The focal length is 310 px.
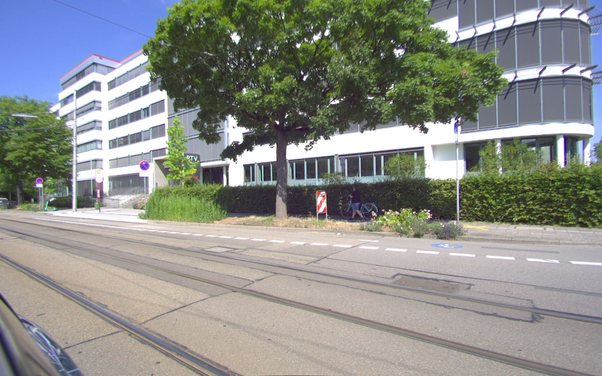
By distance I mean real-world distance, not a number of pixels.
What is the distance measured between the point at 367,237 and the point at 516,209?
589 cm

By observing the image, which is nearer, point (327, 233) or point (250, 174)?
point (327, 233)

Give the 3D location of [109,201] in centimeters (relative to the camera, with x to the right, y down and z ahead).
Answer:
(-2447, 190, 4099)

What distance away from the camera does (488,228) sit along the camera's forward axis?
10.1 meters

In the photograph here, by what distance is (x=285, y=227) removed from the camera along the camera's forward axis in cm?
1198

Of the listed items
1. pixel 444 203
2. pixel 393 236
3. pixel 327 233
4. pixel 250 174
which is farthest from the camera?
pixel 250 174

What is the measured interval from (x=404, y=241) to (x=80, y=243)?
379 inches

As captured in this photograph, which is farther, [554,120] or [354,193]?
[554,120]

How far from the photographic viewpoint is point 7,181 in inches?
1638

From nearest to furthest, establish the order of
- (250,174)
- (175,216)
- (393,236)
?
(393,236)
(175,216)
(250,174)

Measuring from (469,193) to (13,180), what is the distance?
53255mm

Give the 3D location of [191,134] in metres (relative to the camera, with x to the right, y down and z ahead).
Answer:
(-12.01, -5.80, 35.86)

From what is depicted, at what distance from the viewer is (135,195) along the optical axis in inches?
1445

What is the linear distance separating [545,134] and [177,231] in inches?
788

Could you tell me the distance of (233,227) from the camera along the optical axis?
524 inches

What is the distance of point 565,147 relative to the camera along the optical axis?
56.1 ft

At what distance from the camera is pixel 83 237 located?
36.4 feet

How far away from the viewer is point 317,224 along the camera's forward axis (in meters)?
11.8

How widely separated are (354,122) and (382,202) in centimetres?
403

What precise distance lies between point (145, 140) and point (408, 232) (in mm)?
42887

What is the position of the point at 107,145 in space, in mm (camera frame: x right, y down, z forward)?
(-30872, -6520, 51222)

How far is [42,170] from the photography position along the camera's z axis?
3299 cm

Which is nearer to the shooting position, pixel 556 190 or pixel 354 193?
pixel 556 190
